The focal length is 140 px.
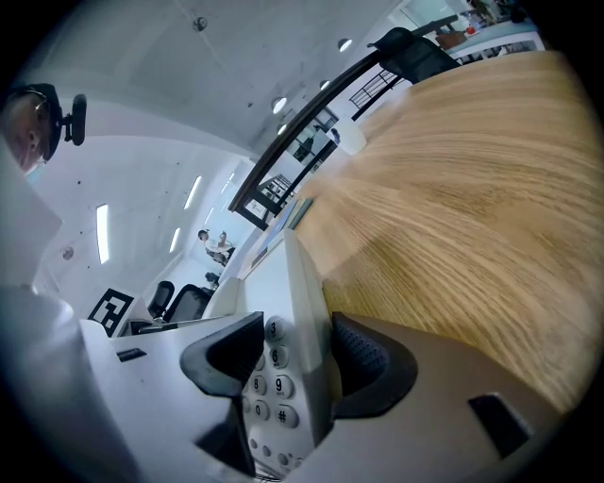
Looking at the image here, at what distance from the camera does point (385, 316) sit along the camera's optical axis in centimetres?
8.6

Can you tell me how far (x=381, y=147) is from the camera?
23.4 centimetres

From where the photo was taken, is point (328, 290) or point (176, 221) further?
point (176, 221)

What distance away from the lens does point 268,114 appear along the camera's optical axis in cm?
376.5

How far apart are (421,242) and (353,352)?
9.3 centimetres

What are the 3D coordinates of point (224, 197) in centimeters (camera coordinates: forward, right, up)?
(457.2, -268.7, 156.6)

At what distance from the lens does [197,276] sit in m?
4.87

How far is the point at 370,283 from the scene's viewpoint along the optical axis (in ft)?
0.37

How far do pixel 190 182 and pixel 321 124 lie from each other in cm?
541.9

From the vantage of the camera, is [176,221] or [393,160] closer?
[393,160]

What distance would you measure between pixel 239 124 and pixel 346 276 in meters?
4.89

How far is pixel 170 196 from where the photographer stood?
3.21 metres

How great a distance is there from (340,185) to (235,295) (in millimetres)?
285

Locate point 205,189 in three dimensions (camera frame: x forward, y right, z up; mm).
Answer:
(4322, -3348, 1863)

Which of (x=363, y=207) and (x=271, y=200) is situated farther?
(x=271, y=200)

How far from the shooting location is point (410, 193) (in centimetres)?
12.6

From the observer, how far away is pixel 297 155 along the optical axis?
5.39 metres
